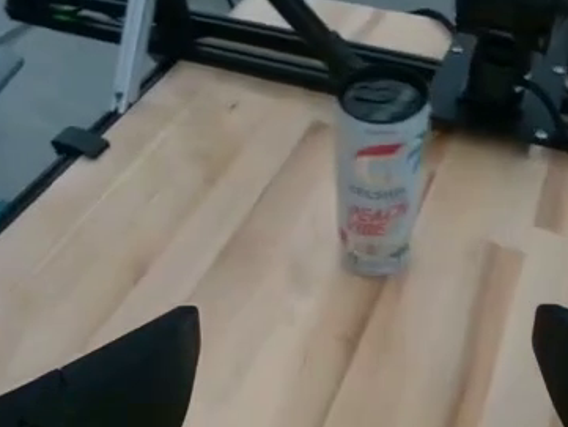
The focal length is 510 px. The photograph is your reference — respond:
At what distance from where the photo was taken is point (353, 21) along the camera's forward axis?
657 millimetres

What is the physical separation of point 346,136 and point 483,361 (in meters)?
0.186

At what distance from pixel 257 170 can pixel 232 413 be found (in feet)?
0.769

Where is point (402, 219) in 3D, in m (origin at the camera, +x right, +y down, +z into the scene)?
(0.082, 0.004, 0.348)

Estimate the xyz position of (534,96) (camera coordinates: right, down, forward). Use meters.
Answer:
(0.247, -0.115, 0.485)

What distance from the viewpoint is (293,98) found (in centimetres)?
56.6

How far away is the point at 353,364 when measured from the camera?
35.4 centimetres

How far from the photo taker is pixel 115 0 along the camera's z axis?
70.9 cm

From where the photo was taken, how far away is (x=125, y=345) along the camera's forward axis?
84 mm

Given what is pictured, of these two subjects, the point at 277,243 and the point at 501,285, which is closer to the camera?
the point at 501,285

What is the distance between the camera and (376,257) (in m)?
0.378

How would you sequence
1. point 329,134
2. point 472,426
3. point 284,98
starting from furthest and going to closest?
point 284,98, point 329,134, point 472,426

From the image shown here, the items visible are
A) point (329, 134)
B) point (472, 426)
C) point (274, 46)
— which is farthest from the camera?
point (274, 46)

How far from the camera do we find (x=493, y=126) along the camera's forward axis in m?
0.468

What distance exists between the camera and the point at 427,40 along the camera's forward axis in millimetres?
613

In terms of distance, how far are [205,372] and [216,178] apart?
0.198 m

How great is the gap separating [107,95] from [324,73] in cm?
25.9

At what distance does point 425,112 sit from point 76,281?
311 millimetres

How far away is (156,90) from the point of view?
23.81 inches

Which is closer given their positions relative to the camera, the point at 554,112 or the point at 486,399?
the point at 486,399

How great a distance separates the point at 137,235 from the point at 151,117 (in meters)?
0.169

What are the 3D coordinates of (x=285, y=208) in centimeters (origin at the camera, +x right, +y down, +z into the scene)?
(0.2, -0.4, 45.9)
